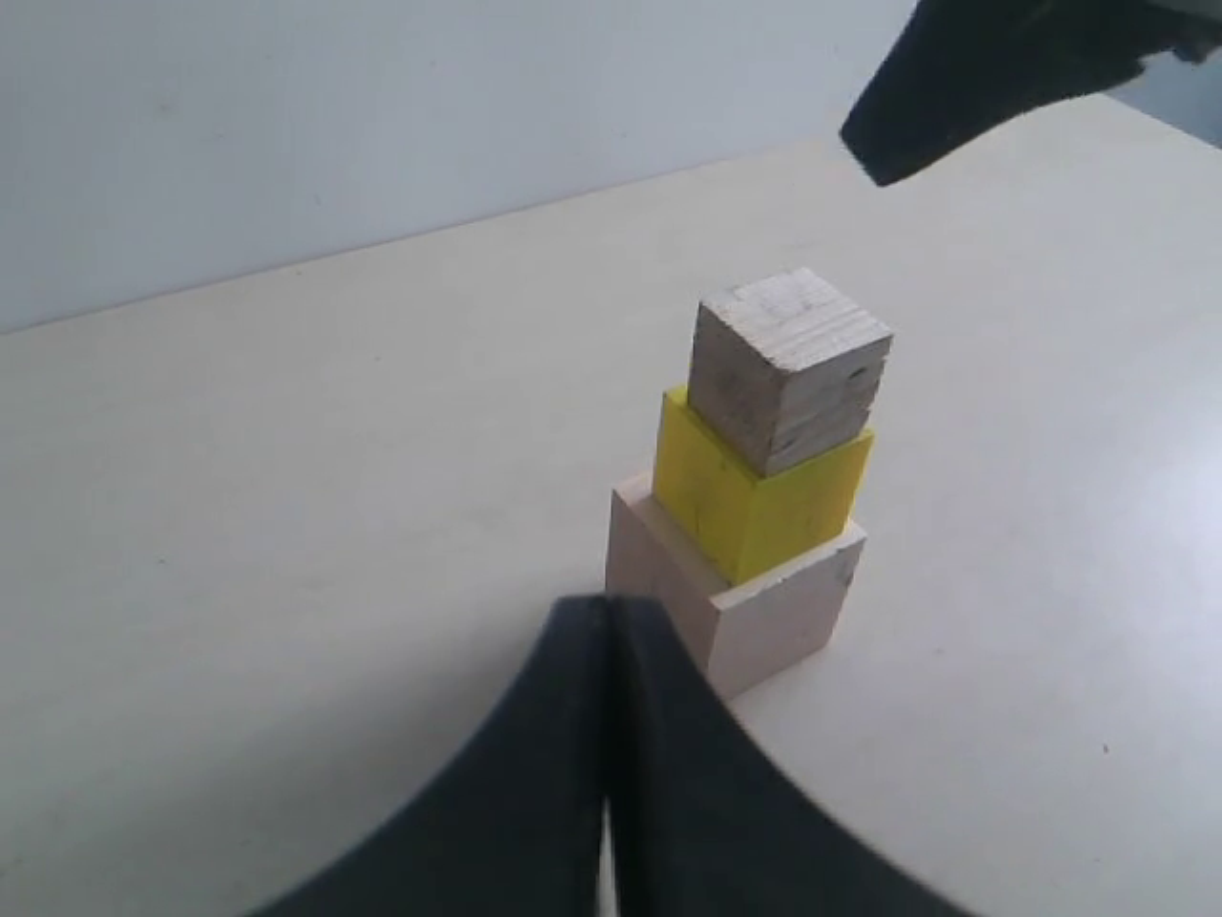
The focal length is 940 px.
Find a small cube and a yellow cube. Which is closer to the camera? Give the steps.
Small cube: pixel (787, 354), depth: about 31.1 cm
Yellow cube: pixel (753, 524), depth: about 35.2 cm
Depths: 31.1 < 35.2
Closer to the camera: small cube
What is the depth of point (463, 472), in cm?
52.3
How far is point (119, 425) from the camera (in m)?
0.54
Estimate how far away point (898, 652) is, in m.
0.45
